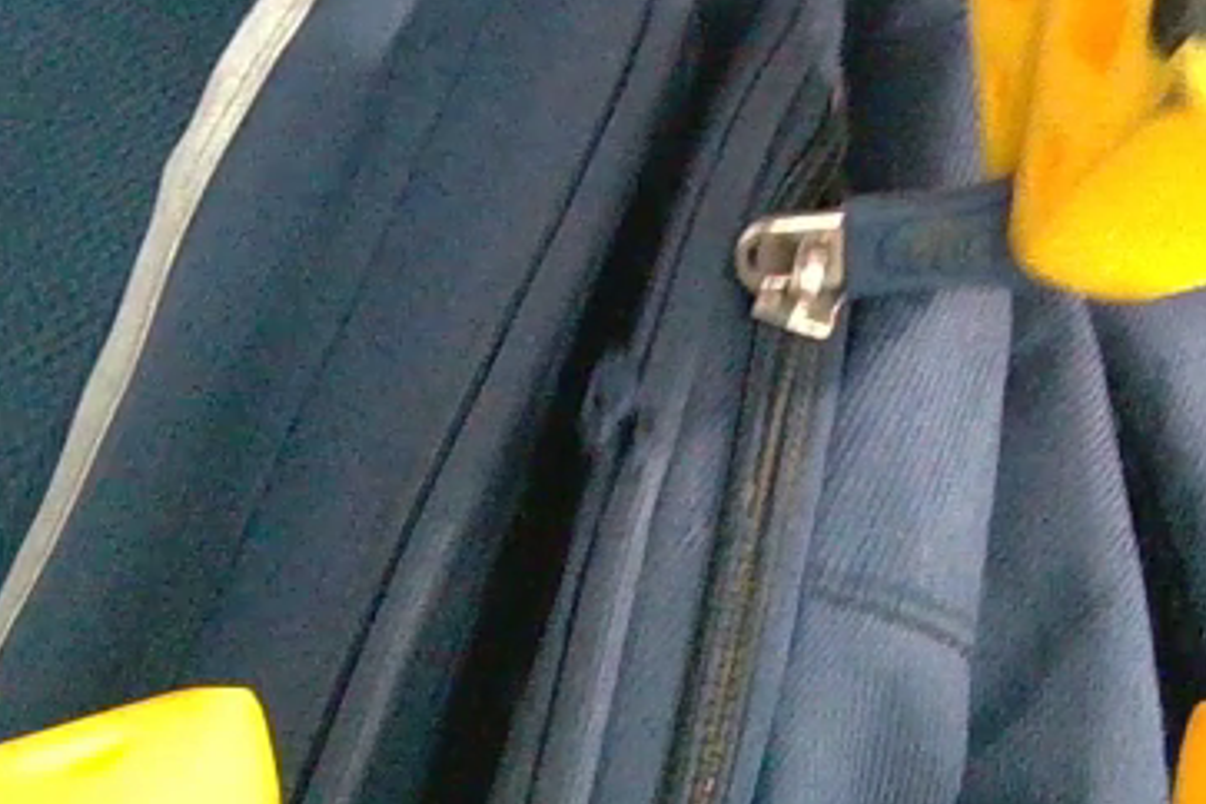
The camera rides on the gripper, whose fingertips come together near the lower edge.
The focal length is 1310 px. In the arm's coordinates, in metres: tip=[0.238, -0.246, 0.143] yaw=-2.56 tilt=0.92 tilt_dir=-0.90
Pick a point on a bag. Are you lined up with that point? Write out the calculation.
Bag: pixel (812, 779)
Where the gripper would land if lowered vertically: (750, 795)
Offset right in the picture ~ 0.005 m
Offset up in the picture ~ 0.002 m
Picture right, in the arm's axes = (cos(yaw), sin(yaw)) = (cos(-2.56), sin(-2.56)) = (-0.836, -0.549)
Picture up, in the arm's axes = (-sin(yaw), cos(yaw)) = (0.549, -0.836)
Move = offset right * picture right + offset up * picture up = 0.005 * (-0.836, -0.549) + 0.002 * (0.549, -0.836) = (-0.003, -0.004) m
Goal = tip + move = (0.238, -0.246) + (-0.003, -0.004) = (0.235, -0.250) m
Length of the move = sqrt((-0.003)**2 + (-0.004)**2) = 0.005 m
Lined up (within 0.02 m)? 0.005 < 0.02, so yes
